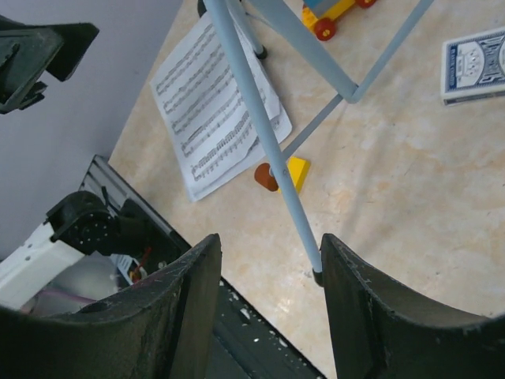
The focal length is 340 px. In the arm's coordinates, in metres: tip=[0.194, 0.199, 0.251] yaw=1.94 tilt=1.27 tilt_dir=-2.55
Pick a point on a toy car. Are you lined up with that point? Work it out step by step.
Toy car: pixel (325, 15)
Going straight down, the gripper lands at: (412, 277)
Error right in the picture: about -0.059 m
Error up in the picture: about 0.334 m
Picture right, in the arm's axes = (cos(yaw), sin(yaw)) = (cos(1.94), sin(1.94)) = (-0.361, 0.933)
Picture up, in the arm's axes = (-sin(yaw), cos(yaw)) = (-0.933, -0.361)
Move = error right * picture right + error up * picture up = -0.059 * (-0.361, 0.933) + 0.334 * (-0.933, -0.361) = (-0.290, -0.176) m
Target = tip + move = (0.194, 0.199) + (-0.290, -0.176) = (-0.096, 0.023) m
Distance to move = sqrt((-0.290)^2 + (-0.176)^2) = 0.339 m
Lined up (within 0.02 m)? 0.339 >= 0.02, so no
